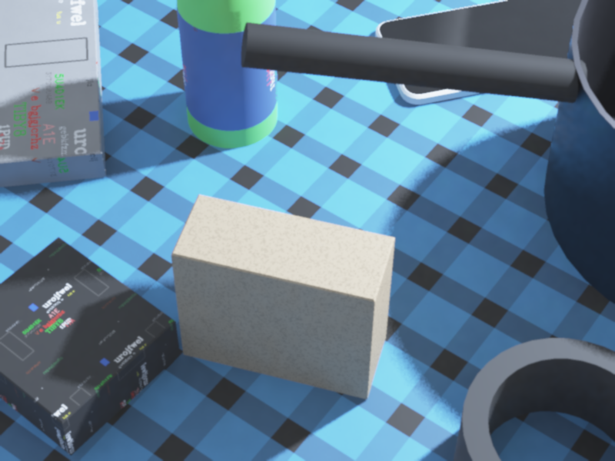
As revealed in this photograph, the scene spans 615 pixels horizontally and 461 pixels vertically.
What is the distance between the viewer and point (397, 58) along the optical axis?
0.615 metres

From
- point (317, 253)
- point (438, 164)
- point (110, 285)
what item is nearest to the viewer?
point (317, 253)

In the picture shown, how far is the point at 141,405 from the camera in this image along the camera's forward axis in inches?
25.19

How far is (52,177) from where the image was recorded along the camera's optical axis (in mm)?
732

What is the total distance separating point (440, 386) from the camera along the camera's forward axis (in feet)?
2.126

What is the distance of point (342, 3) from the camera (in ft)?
2.751

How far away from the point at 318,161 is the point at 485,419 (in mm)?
224

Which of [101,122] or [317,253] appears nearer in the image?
[317,253]

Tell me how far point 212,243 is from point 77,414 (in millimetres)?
105

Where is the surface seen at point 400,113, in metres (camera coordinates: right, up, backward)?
(0.057, 0.072, -0.773)

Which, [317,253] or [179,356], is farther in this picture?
[179,356]

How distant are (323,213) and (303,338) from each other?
12.3 cm

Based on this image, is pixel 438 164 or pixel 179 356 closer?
pixel 179 356

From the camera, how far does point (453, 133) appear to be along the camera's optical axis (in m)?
0.763

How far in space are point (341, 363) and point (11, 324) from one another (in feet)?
0.547

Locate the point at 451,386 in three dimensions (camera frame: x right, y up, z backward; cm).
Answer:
(7.4, -8.0, -64.8)

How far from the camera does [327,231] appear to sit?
1.978ft

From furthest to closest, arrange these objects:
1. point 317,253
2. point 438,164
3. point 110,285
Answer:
point 438,164 > point 110,285 > point 317,253

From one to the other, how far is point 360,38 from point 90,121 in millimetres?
198

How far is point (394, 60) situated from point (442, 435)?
187mm

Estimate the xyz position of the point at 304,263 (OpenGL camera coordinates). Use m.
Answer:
(-0.001, -0.016, -0.590)

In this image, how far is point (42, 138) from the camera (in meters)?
0.729

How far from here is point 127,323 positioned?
633 mm
